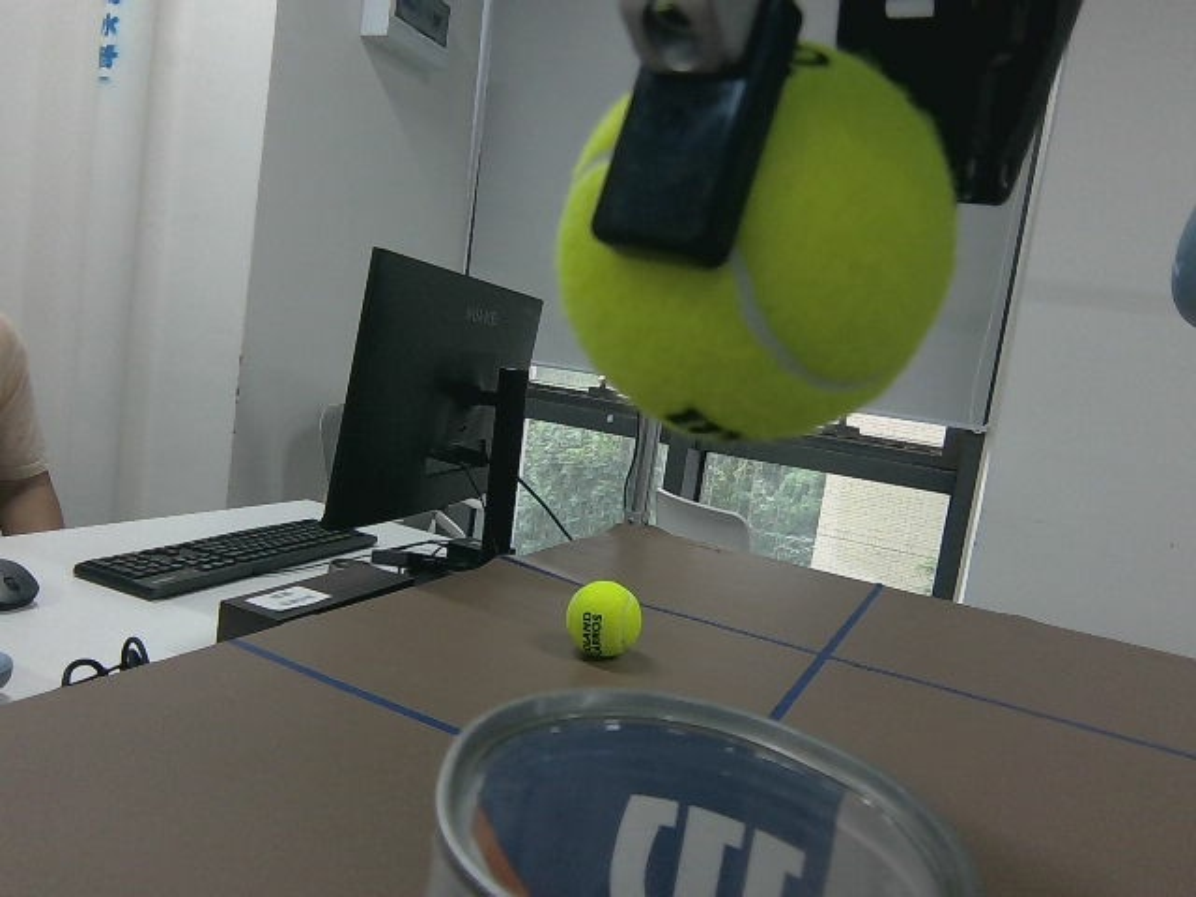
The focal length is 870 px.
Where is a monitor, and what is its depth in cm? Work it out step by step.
Position in the image: (430, 440)
Edge pixels: (420, 513), (464, 275)
Span in pixels = √((464 - 420)² + (513 - 275)²) = 242 px
Real span ≈ 31.6 cm
Distance = focal length × real span / span in pixels = 870 × 31.6 / 242 = 113.6 cm
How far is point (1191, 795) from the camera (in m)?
0.667
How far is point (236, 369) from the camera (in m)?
2.167
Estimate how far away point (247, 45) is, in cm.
209.3
